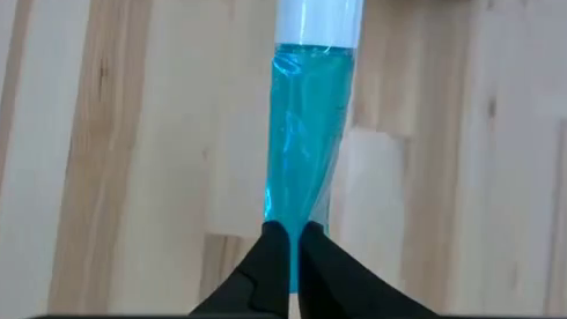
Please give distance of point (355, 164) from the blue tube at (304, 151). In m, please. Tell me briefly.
The estimated distance from the blue tube at (304, 151) to point (355, 164) is 0.161 m.
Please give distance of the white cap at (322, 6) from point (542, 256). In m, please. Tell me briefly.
The estimated distance from point (542, 256) to the white cap at (322, 6) is 0.273 m.
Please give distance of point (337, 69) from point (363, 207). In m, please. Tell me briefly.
The estimated distance from point (363, 207) to point (337, 69) is 0.169 m.
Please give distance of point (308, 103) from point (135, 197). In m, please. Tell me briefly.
The estimated distance from point (135, 197) to point (308, 103) is 0.167 m.
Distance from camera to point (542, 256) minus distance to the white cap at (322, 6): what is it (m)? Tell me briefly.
The difference in camera distance, point (542, 256) minus the white cap at (322, 6), is 0.180 m.
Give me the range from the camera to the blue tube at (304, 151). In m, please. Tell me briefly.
The blue tube at (304, 151) lies at roughly 0.101 m from the camera.
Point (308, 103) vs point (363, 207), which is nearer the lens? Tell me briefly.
In the depth comparison of point (308, 103) and point (363, 207), the closer one is point (308, 103).
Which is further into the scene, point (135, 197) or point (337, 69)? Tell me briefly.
Depth comparison of point (135, 197) and point (337, 69): the farther is point (135, 197).
